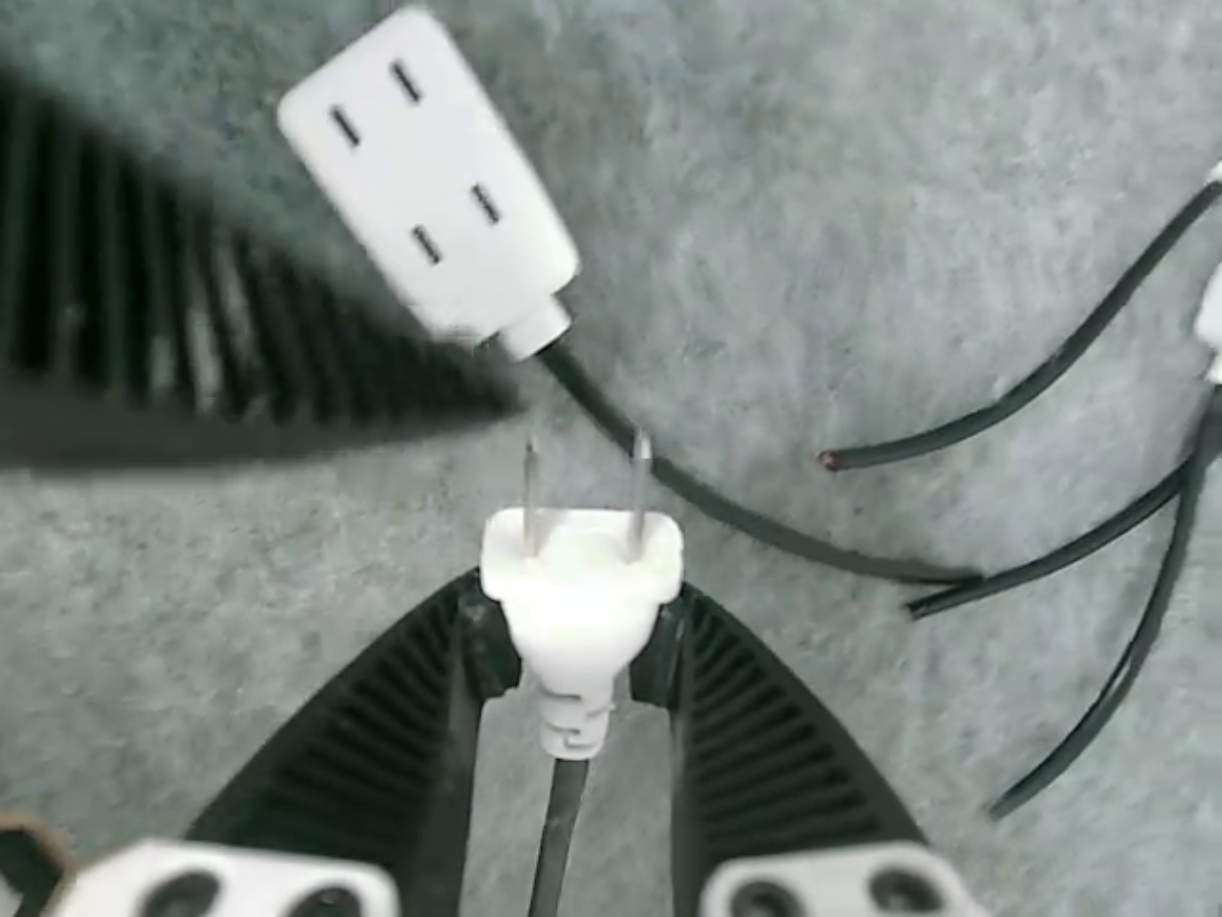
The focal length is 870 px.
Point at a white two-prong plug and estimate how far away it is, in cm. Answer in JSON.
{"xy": [579, 572], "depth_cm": 11.9}
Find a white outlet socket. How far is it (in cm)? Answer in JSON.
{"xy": [430, 172], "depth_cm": 15.1}
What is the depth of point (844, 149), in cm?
18.8
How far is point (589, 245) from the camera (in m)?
0.177
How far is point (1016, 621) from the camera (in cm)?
22.9
